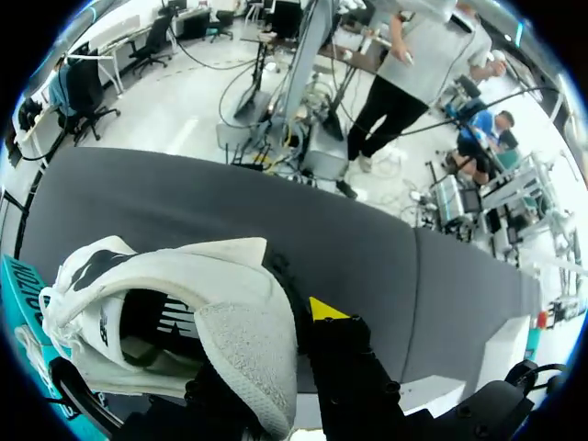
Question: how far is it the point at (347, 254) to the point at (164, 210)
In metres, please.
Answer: 0.327 metres

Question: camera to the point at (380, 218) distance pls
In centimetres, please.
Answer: 36.9 centimetres

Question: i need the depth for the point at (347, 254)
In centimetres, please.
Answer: 32.4 centimetres

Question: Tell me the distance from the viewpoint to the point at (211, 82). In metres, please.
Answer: 1.532 metres

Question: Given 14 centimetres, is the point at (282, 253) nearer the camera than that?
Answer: Nope

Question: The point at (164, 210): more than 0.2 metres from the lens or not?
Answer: Yep

